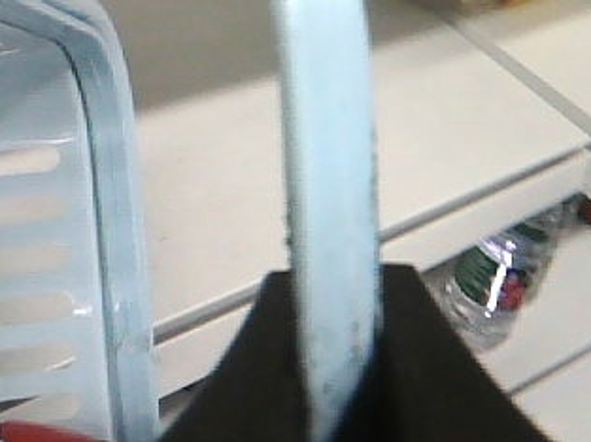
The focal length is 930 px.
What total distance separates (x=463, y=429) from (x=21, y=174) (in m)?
0.258

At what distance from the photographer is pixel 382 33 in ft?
2.129

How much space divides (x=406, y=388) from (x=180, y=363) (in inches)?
14.54

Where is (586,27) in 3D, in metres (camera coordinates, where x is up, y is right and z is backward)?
(0.150, 0.227, -0.709)

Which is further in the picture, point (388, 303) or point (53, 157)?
point (53, 157)

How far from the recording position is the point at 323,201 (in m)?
0.090

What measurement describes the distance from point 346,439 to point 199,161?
429mm

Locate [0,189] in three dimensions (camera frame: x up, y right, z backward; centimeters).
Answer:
(1.1, -9.7, -31.6)

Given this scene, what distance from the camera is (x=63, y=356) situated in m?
0.329

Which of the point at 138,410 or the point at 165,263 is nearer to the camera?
the point at 138,410

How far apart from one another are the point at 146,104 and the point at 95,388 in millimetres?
245

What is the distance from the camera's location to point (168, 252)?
46.8 cm

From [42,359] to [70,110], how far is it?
0.278 feet

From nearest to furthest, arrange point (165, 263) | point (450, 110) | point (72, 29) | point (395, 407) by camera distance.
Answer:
1. point (395, 407)
2. point (72, 29)
3. point (165, 263)
4. point (450, 110)

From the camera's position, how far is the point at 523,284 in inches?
31.61

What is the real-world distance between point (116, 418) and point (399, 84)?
0.336 metres

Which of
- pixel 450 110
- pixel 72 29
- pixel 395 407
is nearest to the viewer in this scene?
pixel 395 407

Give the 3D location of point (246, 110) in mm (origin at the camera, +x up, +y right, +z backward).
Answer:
(66, -29, -557)

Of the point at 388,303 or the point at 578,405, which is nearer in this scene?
the point at 388,303

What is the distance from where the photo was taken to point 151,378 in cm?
34.3

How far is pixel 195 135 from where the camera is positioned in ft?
1.746

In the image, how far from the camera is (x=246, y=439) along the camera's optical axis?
82 mm

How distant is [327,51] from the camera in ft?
0.287
